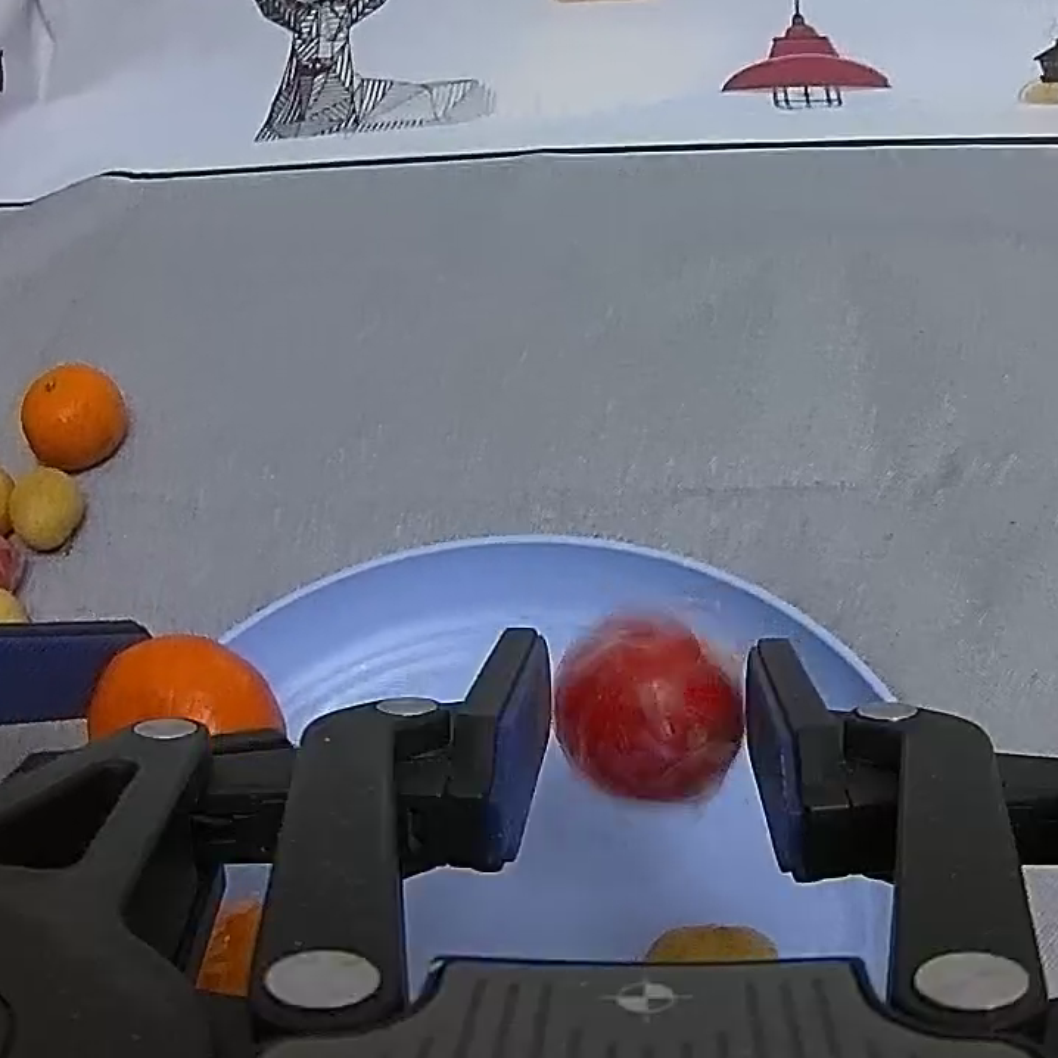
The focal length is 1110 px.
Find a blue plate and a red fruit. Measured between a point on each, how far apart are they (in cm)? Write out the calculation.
Blue plate: pixel (606, 873), depth ≈ 23.3 cm
Red fruit: pixel (647, 713), depth ≈ 12.9 cm
Gap in the image plane ≈ 6.9 cm
Depth gap = 23.3 - 12.9 = 10.4 cm
Distance = √(gap in the image plane² + depth gap²) = √(6.9² + 10.4²) = 12.5 cm
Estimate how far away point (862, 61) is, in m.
0.53
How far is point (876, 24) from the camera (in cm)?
53.4
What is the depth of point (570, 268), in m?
0.42
